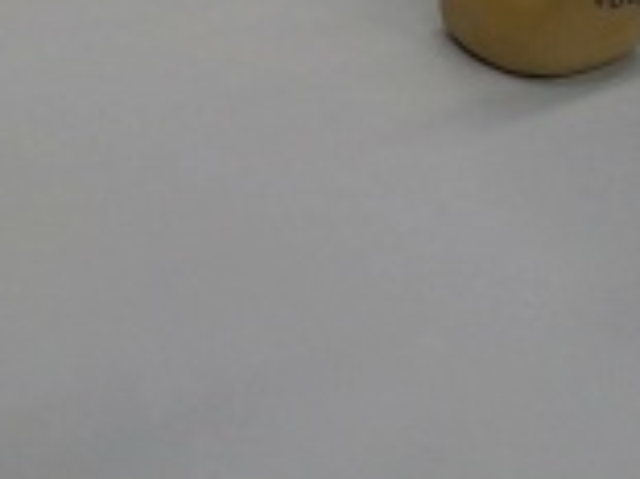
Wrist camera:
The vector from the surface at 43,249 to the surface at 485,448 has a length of 5.0 in.
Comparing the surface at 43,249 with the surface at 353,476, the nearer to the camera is the surface at 353,476.
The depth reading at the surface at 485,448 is 8.0 in.
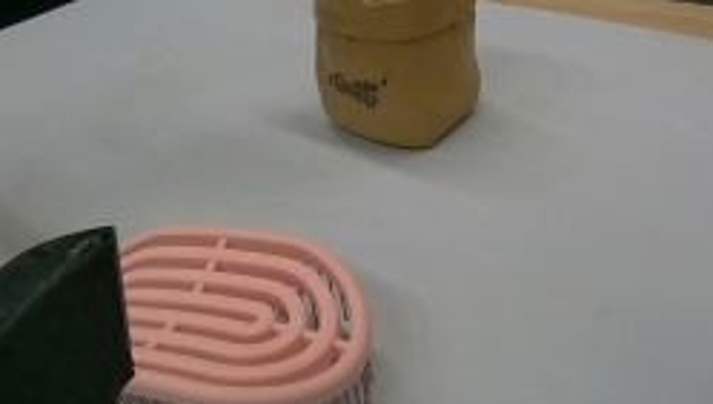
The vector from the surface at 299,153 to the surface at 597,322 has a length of 6.9 in.
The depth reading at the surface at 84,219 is 12.2 in.
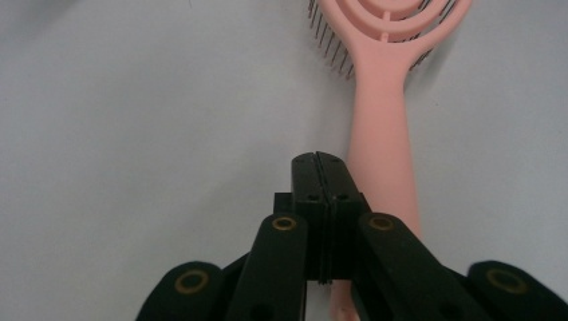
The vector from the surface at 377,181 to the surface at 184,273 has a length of 2.5 in.
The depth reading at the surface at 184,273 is 2.3 in.
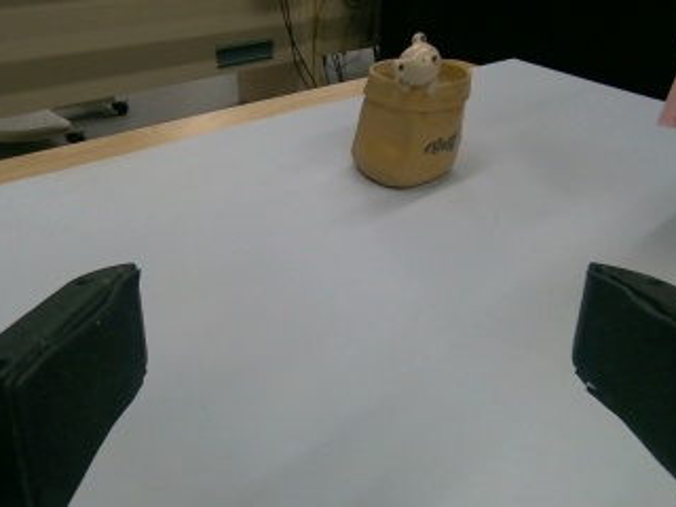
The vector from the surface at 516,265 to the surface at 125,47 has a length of 54.0 in.
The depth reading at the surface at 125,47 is 50.5 in.
